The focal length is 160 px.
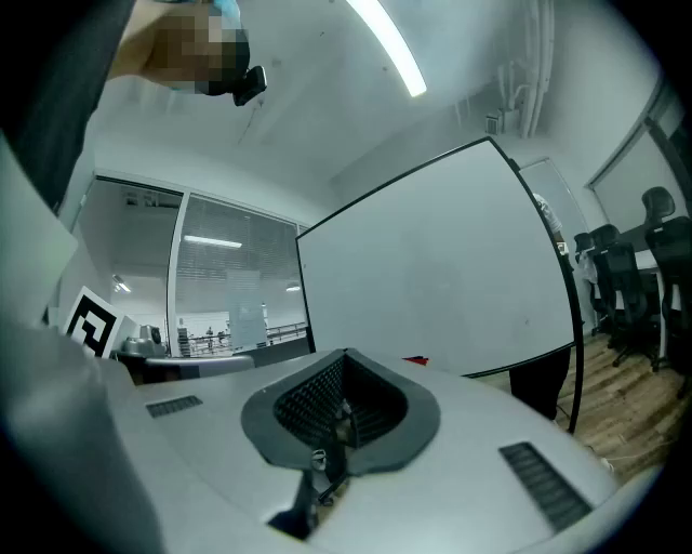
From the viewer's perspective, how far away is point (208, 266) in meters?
1.12

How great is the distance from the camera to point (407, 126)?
2.10 meters

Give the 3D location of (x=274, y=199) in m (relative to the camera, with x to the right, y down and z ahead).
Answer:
(-0.900, -0.931, 1.851)

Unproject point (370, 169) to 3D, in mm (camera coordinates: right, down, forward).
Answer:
(407, -1747, 2446)

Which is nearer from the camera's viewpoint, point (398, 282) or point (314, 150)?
point (398, 282)

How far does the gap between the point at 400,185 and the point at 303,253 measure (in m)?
0.58

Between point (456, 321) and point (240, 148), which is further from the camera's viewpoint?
point (240, 148)

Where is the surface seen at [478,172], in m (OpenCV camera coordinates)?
(0.484, -0.371, 0.443)

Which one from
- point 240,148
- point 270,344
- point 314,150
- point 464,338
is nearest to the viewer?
point 464,338

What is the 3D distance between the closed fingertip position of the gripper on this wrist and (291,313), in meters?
1.58

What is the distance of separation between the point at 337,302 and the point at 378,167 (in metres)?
2.56

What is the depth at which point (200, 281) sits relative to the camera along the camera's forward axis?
3.450 ft

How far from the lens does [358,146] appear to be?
2378 mm

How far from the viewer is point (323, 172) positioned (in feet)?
8.94

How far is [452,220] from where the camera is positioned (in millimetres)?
497

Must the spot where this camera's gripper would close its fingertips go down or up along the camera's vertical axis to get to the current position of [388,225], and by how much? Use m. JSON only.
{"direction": "up", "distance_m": 0.245}

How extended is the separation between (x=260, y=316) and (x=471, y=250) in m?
1.50

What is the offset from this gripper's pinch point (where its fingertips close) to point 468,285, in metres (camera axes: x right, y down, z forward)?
(0.407, -0.016, 0.354)

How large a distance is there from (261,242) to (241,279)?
459 mm

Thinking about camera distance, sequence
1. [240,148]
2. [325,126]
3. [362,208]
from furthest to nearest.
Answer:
[325,126]
[240,148]
[362,208]

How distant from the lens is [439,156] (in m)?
0.52

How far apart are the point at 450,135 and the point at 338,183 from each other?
1997mm

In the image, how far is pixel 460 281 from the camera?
0.48m

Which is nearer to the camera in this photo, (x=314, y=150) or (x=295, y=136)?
(x=295, y=136)

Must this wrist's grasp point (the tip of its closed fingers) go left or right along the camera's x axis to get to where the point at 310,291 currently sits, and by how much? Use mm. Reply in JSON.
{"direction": "left", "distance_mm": 172}

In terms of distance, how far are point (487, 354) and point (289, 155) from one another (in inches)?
122.61

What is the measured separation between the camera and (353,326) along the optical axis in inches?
26.62
